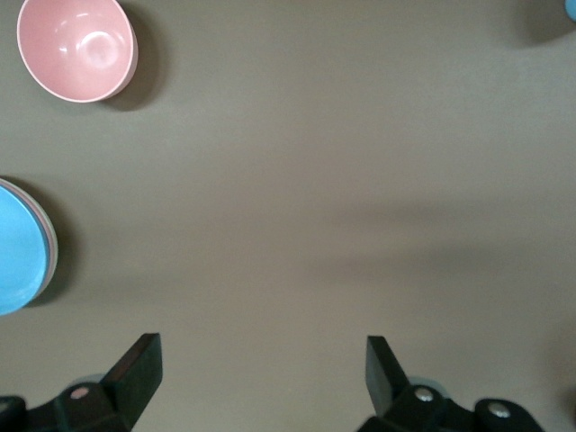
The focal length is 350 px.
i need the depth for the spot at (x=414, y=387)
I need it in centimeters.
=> Roughly 10.8 cm.
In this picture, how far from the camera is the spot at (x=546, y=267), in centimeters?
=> Roughly 50.4 cm.
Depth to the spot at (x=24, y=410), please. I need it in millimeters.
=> Roughly 105 mm.
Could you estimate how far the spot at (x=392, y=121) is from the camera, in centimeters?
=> Roughly 46.7 cm.
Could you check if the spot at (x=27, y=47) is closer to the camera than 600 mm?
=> Yes.
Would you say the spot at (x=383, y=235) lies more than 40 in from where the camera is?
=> No.
